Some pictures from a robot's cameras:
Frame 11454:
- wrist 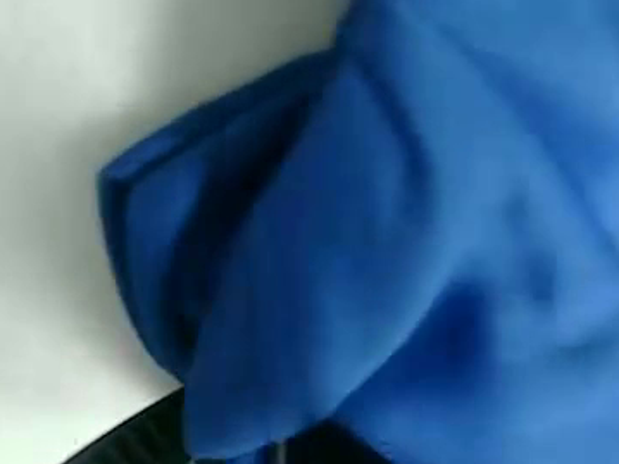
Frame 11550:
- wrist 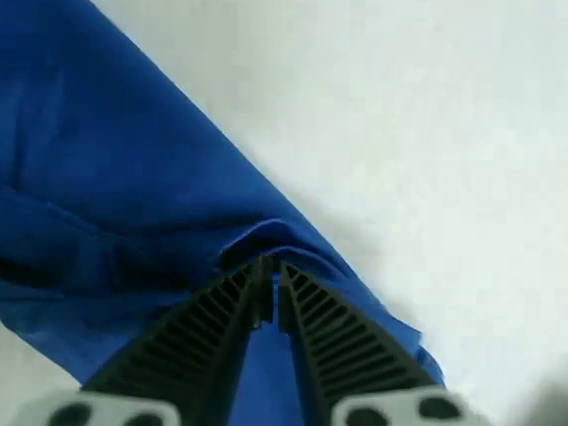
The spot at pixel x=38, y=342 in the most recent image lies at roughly 16.2 centimeters from the camera.
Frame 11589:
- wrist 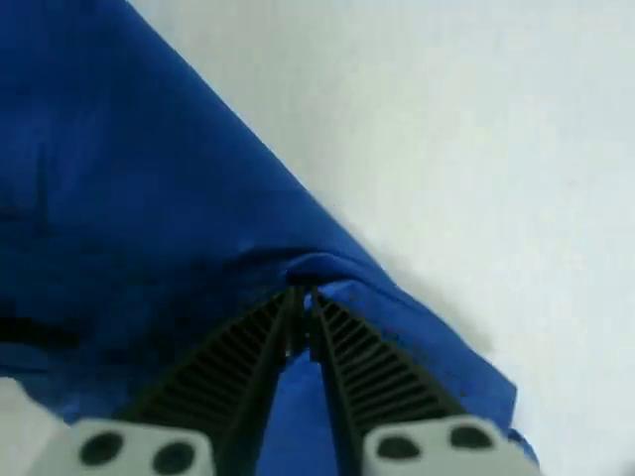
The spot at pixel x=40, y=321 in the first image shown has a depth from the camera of 11.6 centimeters.
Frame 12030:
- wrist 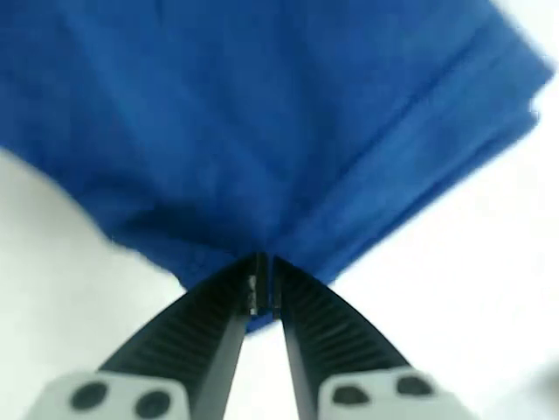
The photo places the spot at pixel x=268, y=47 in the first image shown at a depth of 10.5 centimeters.
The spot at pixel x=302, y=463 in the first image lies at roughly 10.9 centimeters from the camera.
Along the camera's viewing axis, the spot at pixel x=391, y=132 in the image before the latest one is 15.1 centimeters out.
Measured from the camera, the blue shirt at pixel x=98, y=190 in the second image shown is 16.6 centimeters away.
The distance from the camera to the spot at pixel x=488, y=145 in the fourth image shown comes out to 14.5 centimeters.
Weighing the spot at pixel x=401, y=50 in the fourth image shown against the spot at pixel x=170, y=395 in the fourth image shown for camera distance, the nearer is the spot at pixel x=170, y=395 in the fourth image shown.
